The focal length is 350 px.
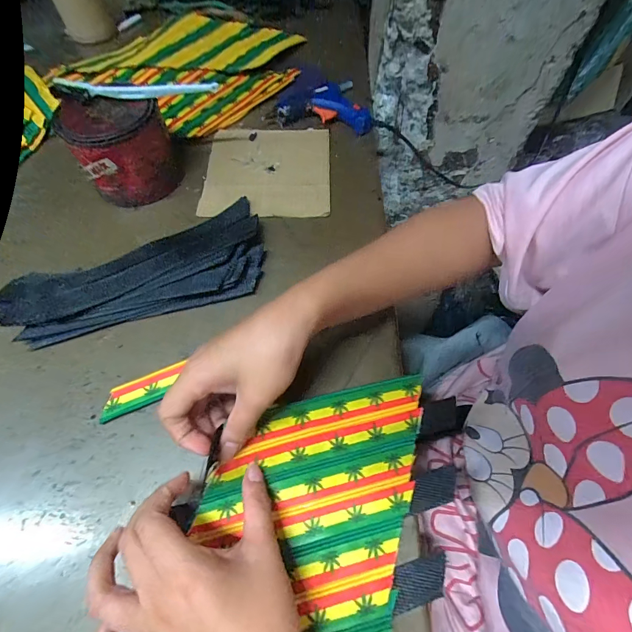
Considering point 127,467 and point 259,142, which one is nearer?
point 127,467

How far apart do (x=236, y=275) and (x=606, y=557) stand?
33.2 centimetres

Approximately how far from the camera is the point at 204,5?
65.2 cm

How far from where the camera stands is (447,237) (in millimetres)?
295

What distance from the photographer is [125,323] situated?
342mm

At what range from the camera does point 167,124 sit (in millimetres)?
480

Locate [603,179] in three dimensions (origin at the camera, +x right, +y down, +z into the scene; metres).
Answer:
(0.189, -0.089, 0.226)

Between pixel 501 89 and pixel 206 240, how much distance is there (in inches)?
15.13

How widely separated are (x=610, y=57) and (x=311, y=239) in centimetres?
52.8

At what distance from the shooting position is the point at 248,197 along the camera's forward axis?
42.5 cm

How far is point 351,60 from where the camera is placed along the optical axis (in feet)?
2.725

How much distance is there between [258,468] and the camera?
0.870 feet

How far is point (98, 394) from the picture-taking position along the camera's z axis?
0.314 m

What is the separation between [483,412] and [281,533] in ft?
0.740

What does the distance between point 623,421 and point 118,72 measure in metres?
0.698

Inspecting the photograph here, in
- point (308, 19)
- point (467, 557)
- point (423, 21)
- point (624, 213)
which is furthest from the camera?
point (308, 19)

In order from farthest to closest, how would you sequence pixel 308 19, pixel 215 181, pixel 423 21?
pixel 308 19
pixel 215 181
pixel 423 21

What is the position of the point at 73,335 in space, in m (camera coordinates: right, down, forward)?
(-0.227, 0.018, 0.337)

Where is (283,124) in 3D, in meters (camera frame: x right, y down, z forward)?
(-0.044, -0.262, 0.485)

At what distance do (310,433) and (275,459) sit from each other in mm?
34

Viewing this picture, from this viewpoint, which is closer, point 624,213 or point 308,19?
point 624,213

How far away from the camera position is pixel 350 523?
0.260 m

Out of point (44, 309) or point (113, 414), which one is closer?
point (113, 414)
